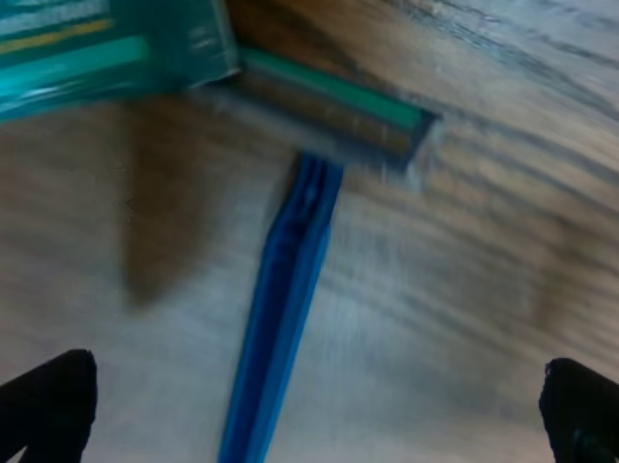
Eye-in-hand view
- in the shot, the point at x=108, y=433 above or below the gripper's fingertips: below
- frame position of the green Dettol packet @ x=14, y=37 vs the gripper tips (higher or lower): higher
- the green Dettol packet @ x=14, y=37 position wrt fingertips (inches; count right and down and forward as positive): -1.9, -2.6, 0.2
